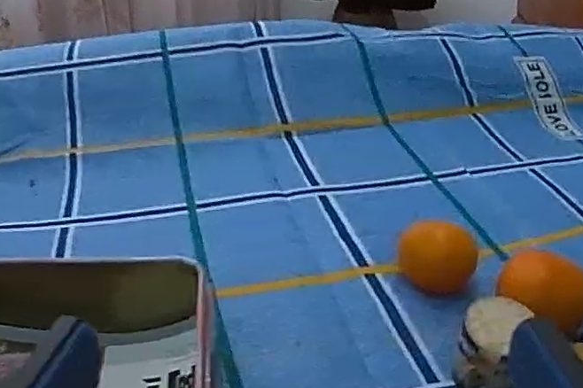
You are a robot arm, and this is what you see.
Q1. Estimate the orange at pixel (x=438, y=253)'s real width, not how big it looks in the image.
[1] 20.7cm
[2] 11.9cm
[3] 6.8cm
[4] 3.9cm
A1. 4

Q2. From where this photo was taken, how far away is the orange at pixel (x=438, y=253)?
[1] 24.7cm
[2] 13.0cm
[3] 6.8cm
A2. 1

